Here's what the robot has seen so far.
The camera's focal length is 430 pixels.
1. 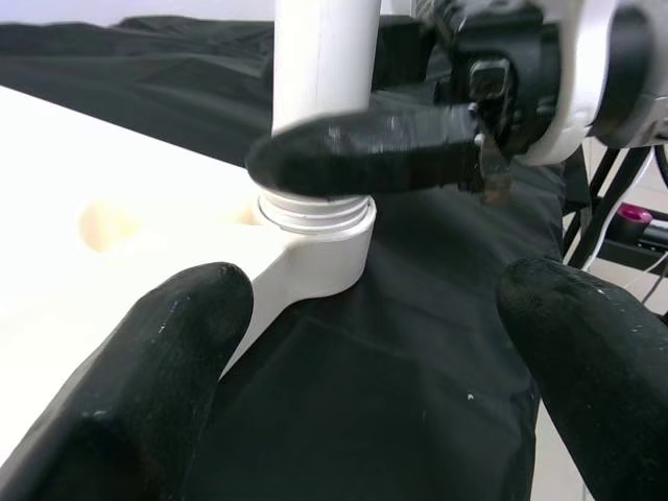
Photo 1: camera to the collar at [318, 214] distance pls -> 19.1cm
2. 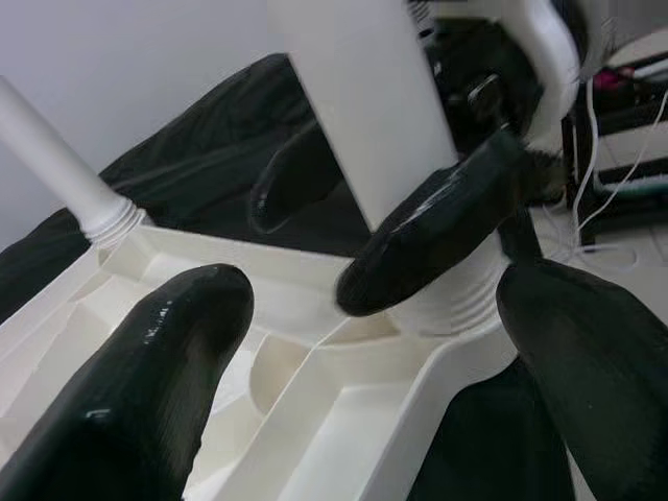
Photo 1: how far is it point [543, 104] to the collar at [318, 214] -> 9.8cm
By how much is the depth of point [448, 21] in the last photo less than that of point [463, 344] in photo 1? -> 6.9cm
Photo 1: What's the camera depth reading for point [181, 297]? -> 7.3cm
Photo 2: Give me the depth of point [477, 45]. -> 12.8cm
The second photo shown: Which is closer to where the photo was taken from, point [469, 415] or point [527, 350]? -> point [527, 350]
